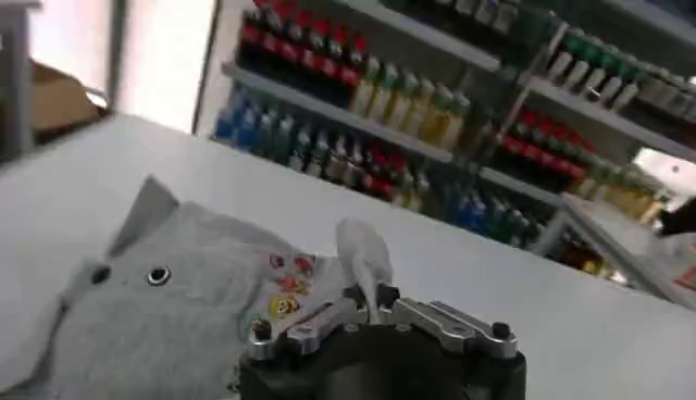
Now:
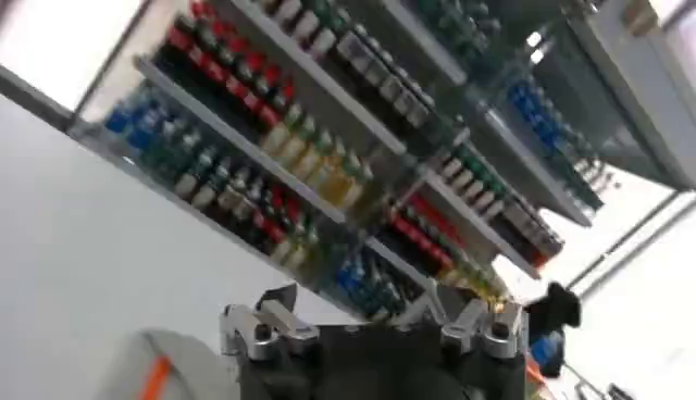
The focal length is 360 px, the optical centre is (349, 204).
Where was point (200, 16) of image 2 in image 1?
[263, 6]
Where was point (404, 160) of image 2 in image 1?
[500, 75]
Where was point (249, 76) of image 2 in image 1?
[321, 44]
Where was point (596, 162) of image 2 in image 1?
out of view
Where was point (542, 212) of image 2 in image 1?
[694, 80]
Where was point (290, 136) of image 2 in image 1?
[375, 90]
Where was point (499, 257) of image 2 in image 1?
[644, 150]
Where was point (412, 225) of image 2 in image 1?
[527, 143]
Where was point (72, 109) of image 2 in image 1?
[189, 131]
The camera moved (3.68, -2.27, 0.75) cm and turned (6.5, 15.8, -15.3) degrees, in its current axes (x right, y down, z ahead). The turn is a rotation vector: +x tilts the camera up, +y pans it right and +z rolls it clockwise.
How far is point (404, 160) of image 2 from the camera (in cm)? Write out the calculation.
Match in image 1: (500, 75)
Lens distortion: small
Without the rotation = (500, 75) rotated by (-6.5, -15.8, 15.3) degrees = (411, 154)
Shift in x = 411 − 404 = 7 px, too small to triangulate
Depth ≈ 134.4 cm
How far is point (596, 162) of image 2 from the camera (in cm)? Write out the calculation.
Match in image 1: out of view, so can't triangulate
Depth ≈ 163.1 cm
